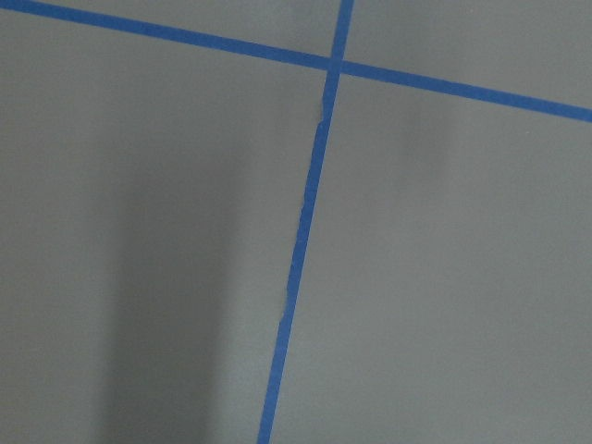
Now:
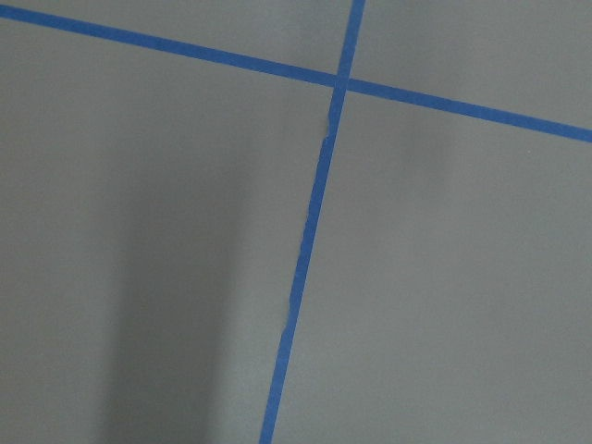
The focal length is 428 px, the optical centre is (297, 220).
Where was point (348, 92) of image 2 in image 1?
[342, 76]
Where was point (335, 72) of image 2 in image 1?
[328, 55]
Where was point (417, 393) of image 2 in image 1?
[417, 379]
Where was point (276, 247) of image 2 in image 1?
[272, 235]
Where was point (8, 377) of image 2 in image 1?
[6, 372]
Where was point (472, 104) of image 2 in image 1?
[469, 85]
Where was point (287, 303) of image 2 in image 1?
[284, 292]
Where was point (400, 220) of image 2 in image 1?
[398, 205]
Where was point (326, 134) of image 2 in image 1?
[321, 119]
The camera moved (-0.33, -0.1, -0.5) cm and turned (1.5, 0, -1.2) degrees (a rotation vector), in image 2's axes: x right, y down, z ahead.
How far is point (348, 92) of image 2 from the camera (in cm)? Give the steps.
Match in image 1: (342, 76)
Lens distortion: small
Without the rotation = (342, 76) rotated by (-1.5, 0, 1.2) degrees = (344, 89)
Parallax in x = 344 − 348 = -4 px, too small to triangulate
Depth by eye ≈ 33.9 cm
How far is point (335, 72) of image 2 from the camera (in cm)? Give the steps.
Match in image 1: (328, 55)
Lens distortion: small
Without the rotation = (328, 55) rotated by (-1.5, 0, 1.2) degrees = (331, 68)
Parallax in x = 331 − 335 = -4 px, too small to triangulate
Depth by eye ≈ 33.8 cm
